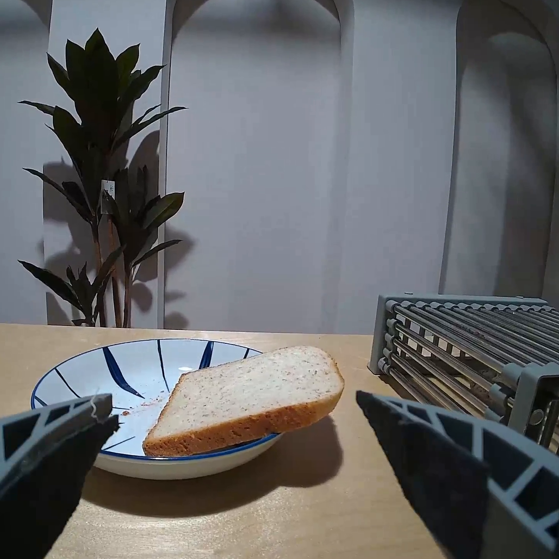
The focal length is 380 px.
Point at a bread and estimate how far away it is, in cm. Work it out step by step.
Position in the image: (278, 390)
Endpoints: (156, 423), (341, 375)
Apparent size = sqrt((341 - 156)**2 + (423 - 375)**2) = 191 px
True size ~ 13.2 cm
Depth = focal length * true size / apparent size = 380 * 13.2 / 191 = 26.3 cm
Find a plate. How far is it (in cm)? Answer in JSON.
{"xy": [141, 372], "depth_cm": 35.4}
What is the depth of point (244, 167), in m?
1.734
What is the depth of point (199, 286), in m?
1.822
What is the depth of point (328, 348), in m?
0.495
